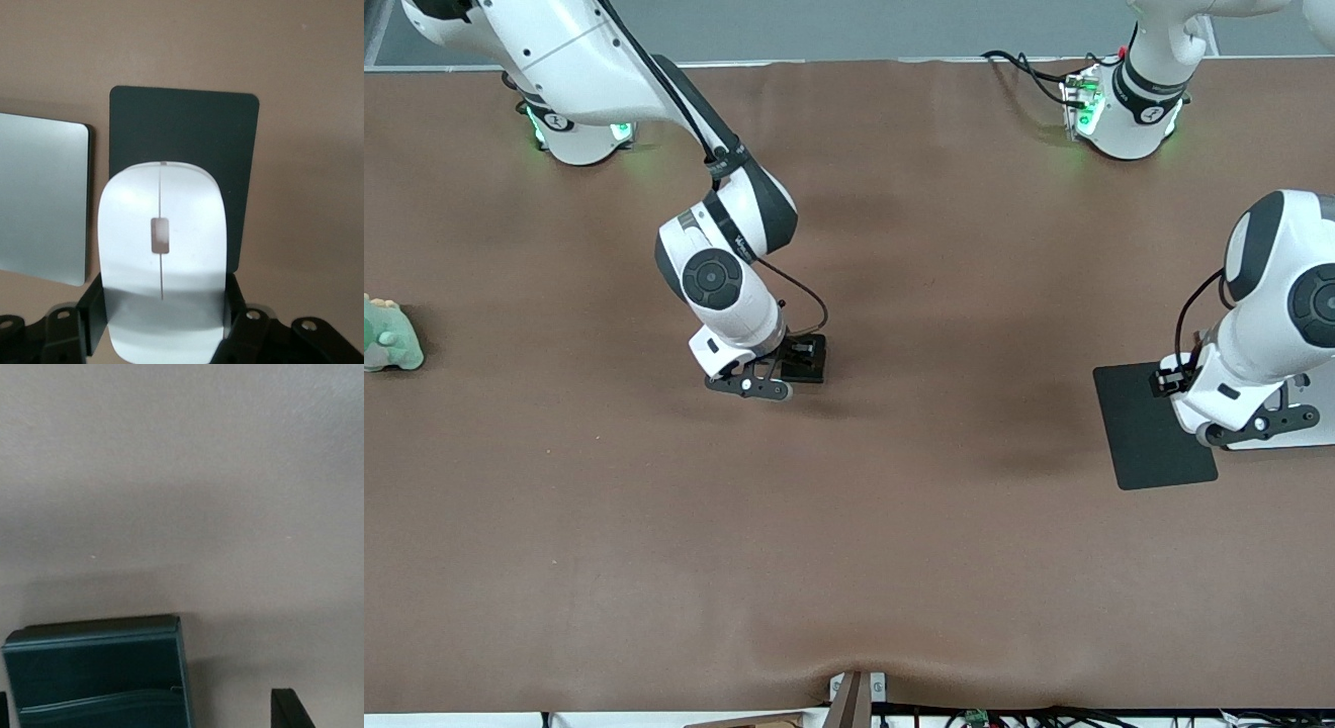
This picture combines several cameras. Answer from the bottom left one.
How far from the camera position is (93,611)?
18.5cm

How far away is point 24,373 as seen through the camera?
163 millimetres

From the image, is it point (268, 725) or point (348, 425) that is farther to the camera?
point (268, 725)

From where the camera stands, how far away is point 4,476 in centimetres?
17.3

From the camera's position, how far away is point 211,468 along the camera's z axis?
0.167 metres

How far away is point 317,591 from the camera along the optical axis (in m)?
0.175

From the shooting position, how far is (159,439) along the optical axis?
0.165 meters

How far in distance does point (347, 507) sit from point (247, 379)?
60 millimetres

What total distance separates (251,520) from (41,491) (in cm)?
8.2

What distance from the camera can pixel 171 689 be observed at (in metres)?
0.169

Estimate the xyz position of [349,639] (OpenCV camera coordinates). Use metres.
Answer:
(0.066, 0.037, 0.179)

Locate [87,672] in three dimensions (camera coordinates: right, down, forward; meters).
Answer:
(-0.036, 0.048, 0.169)

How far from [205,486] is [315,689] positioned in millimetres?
95

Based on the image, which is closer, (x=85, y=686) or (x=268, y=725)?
(x=85, y=686)

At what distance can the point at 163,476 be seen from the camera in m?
0.169

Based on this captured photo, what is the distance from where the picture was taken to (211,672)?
7.37 inches

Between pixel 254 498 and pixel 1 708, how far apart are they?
11.4 centimetres

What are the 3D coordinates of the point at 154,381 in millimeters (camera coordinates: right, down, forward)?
(-10, -60, 161)

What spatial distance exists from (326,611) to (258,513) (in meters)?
0.048

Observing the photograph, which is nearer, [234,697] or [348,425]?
[348,425]

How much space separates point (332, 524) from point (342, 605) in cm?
3.3
